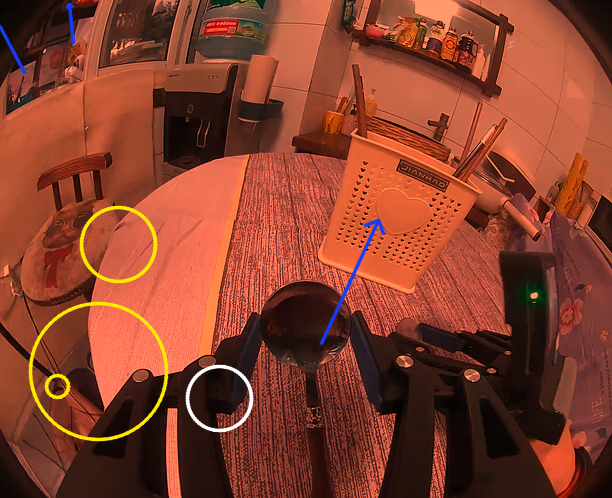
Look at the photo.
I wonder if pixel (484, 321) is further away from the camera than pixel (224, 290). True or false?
True.

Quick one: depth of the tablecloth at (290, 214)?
About 34.9 cm.

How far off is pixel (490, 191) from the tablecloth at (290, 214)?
About 71.4 cm.

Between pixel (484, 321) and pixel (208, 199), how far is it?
About 45.5 cm.

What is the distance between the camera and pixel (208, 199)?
About 33.2 cm.

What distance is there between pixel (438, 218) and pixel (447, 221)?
About 1.3 cm.

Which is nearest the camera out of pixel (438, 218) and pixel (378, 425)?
Pixel (378, 425).

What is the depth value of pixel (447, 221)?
About 20.7 cm.

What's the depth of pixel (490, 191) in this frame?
About 59.4 cm.

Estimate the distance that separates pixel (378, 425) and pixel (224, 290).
About 18.6 cm.

